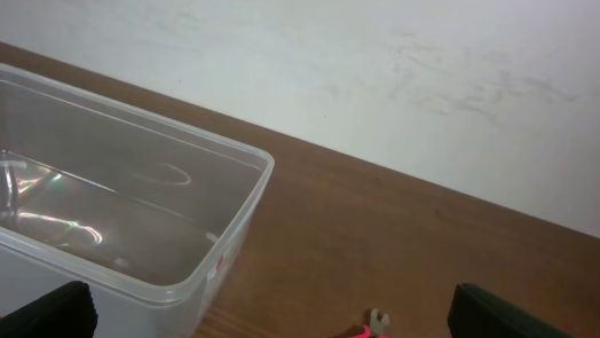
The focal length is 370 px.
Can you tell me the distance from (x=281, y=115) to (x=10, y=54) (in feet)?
1.700

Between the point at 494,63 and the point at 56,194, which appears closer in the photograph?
the point at 56,194

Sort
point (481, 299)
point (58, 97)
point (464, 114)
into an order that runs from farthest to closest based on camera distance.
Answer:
point (464, 114) > point (58, 97) > point (481, 299)

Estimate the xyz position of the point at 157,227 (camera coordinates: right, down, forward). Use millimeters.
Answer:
(-142, 58, 360)

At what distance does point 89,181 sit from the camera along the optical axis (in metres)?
0.388

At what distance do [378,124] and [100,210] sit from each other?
429 millimetres

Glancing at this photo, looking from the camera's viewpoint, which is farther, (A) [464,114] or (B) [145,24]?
(B) [145,24]

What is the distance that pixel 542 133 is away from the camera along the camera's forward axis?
56.6 centimetres

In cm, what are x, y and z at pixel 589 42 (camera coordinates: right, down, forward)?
(37.4, -16.4, 50.7)

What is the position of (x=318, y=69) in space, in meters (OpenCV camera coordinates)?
(0.029, -0.159, 0.597)

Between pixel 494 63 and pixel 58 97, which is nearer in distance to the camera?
pixel 58 97

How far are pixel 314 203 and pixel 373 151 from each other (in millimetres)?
200

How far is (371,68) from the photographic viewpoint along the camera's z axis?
58.0cm

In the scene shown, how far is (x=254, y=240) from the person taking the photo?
15.20 inches

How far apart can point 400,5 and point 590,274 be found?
0.434 m

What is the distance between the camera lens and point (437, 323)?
1.159ft

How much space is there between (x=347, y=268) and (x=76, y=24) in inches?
25.08

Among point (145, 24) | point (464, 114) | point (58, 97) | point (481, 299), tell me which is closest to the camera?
point (481, 299)

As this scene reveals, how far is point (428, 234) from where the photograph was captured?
1.590 ft

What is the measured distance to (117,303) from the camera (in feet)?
0.621

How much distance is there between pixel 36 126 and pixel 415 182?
52.6cm

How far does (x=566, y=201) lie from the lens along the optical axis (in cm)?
59.7

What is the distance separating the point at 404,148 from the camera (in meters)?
0.619
